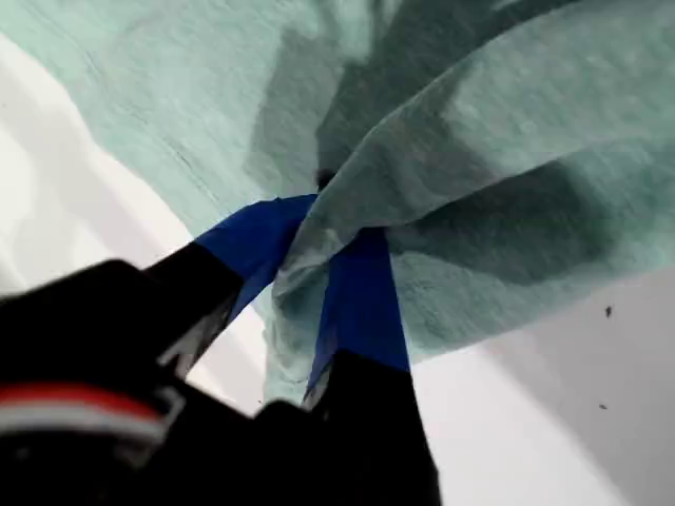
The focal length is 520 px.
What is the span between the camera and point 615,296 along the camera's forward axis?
0.13m

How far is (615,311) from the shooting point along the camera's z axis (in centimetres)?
13.6
